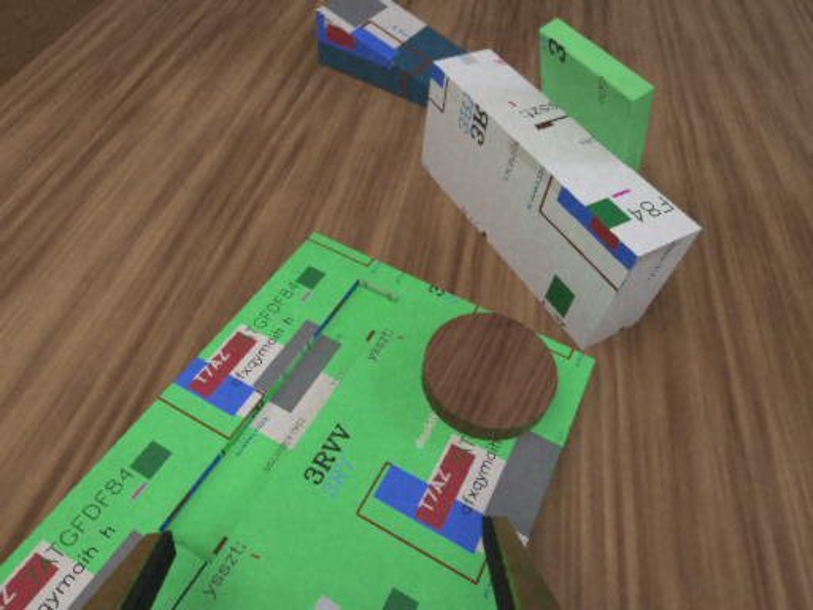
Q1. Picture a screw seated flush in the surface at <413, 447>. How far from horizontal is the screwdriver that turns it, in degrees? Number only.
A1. 90

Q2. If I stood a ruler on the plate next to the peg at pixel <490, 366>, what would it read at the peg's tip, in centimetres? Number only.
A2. 1

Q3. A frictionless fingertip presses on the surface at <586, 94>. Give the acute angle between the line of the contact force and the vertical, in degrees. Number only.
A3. 69

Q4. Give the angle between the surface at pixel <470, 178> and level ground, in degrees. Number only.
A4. 90

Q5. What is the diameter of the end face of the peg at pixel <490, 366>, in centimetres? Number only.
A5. 5

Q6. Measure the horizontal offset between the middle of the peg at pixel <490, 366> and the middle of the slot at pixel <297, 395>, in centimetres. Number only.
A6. 7

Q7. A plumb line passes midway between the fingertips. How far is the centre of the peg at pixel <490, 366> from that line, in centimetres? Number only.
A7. 8

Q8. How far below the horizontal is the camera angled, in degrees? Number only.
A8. 52

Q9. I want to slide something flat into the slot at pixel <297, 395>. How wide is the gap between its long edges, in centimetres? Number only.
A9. 2

